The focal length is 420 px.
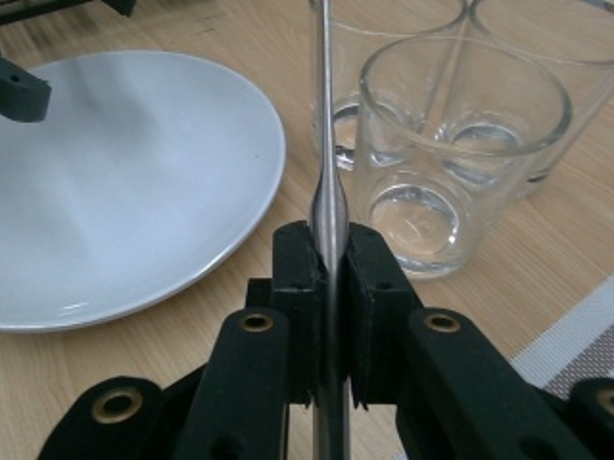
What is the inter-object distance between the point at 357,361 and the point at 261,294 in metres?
0.023

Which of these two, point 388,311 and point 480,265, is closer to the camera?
point 388,311

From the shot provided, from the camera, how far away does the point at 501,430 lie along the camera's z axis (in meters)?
0.050

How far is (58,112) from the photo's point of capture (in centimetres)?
25.3

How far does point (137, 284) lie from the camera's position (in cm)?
17.6

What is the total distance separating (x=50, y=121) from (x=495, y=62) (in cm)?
24.8

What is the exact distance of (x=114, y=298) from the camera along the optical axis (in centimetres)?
16.7

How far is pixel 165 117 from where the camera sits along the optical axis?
0.257 m

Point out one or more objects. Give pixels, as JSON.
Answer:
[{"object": "slim silver utensil", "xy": [325, 115]}]

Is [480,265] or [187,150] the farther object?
[187,150]

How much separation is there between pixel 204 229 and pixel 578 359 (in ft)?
0.568

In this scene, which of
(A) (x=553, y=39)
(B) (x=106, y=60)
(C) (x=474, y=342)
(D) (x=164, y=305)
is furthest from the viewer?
(B) (x=106, y=60)

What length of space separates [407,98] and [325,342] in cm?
14.7

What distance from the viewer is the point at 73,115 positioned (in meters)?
0.254

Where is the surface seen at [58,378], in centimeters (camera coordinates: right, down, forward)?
(-10.2, 6.1, 16.5)

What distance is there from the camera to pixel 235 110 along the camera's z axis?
249 mm

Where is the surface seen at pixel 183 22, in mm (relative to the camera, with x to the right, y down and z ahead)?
(-106, -178, 350)

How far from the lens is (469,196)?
0.152 m
